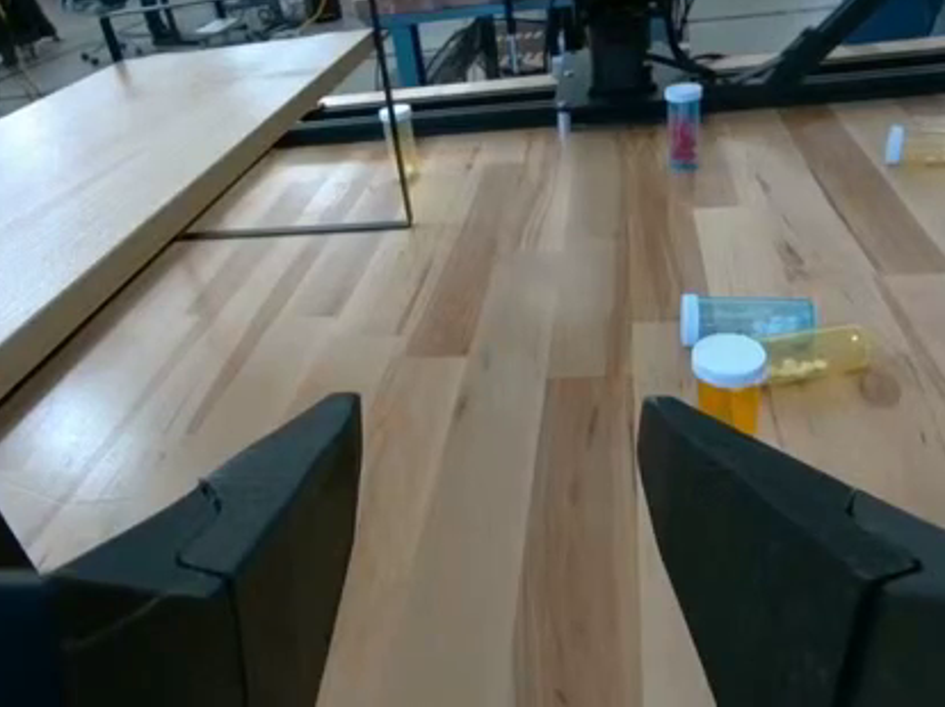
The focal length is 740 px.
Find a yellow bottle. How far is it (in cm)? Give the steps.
Location: (729, 356)
Opposite edges: (697, 384), (761, 384)
Size in pixels = 761 − 697 = 64 px
Physical size ≈ 2.2 cm
Depth = focal length × physical size ÷ size in pixels = 740 × 2.2 ÷ 64 = 25.4 cm
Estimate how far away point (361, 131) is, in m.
0.756
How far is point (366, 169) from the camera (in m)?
0.677
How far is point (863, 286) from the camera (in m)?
0.403
